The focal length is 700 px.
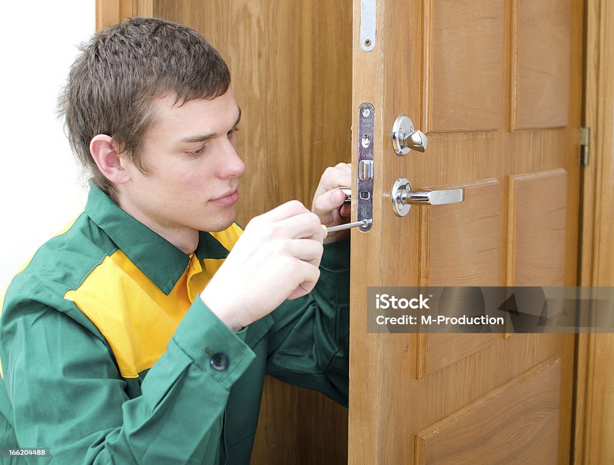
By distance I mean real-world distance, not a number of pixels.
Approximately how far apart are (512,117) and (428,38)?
1.15ft

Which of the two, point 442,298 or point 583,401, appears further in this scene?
point 583,401

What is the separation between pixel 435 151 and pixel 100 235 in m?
0.54

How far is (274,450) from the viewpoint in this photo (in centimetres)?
176

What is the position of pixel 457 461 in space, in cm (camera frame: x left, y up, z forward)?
(-26, -39, 121)

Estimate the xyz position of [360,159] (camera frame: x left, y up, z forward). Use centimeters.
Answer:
(-8, 10, 99)

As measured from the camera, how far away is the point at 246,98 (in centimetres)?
162

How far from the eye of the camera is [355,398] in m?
1.03

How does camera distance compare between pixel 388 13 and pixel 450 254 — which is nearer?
pixel 388 13

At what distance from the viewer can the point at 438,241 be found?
1.11 m

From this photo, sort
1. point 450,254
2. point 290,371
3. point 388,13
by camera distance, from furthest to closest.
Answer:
1. point 290,371
2. point 450,254
3. point 388,13

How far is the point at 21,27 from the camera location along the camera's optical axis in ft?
4.06

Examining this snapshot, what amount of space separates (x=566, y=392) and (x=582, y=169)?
565 mm

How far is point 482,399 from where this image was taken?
50.7 inches

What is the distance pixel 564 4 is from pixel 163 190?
103 cm

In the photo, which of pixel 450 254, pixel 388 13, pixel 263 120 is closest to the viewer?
pixel 388 13

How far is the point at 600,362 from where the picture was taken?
174 cm

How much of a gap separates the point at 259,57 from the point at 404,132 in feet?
2.37

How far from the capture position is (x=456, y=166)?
1162 mm

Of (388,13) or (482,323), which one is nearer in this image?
(388,13)

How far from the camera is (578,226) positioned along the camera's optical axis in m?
1.73

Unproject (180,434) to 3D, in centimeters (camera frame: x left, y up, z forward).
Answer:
(15, -24, 84)

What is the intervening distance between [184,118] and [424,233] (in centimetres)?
40
